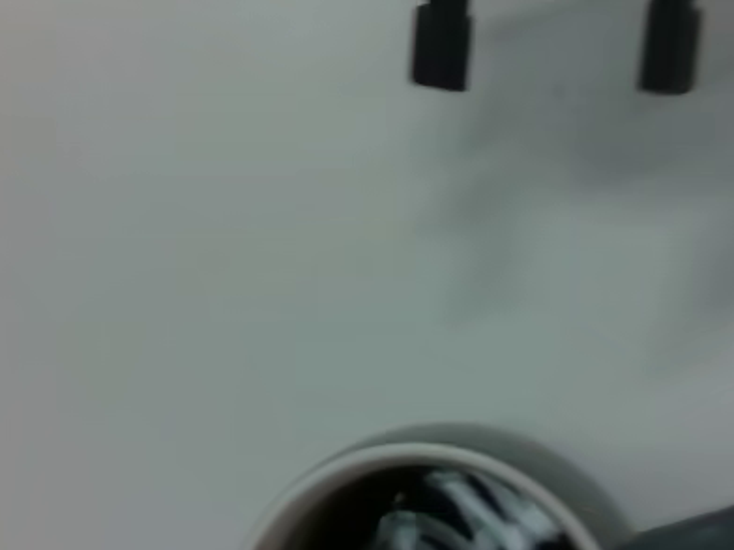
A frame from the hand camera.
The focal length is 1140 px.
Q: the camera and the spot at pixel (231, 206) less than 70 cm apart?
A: yes
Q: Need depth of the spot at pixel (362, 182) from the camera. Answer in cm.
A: 32.6 cm
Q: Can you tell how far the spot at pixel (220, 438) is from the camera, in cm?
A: 32.1 cm
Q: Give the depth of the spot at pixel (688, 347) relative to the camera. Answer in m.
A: 0.298 m
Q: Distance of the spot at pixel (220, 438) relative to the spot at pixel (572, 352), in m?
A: 0.100 m
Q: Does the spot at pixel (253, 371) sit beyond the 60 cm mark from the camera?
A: no
